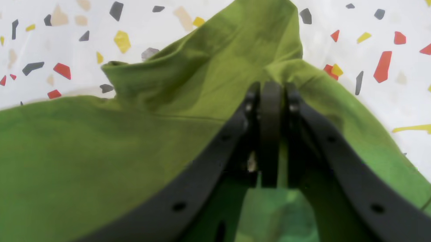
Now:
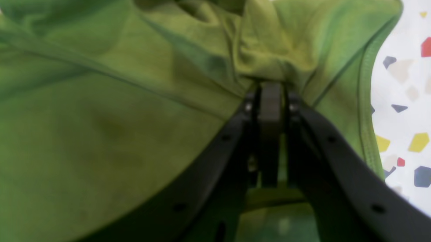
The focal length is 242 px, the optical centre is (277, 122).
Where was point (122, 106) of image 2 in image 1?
out of view
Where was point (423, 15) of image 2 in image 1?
out of view
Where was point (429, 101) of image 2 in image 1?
out of view
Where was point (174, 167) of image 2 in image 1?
out of view
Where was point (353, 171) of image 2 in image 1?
on the gripper
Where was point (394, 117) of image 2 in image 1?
out of view
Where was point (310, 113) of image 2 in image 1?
on the gripper
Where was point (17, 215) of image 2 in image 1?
out of view
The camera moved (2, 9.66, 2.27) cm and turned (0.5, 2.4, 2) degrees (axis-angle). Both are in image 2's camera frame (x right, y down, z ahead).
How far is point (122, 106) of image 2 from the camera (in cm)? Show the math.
Same point in image 1: out of view, so can't triangulate
Estimated depth ≈ 13.6 cm
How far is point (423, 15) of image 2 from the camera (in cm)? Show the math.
Same point in image 1: out of view, so can't triangulate
Estimated depth ≈ 14.7 cm
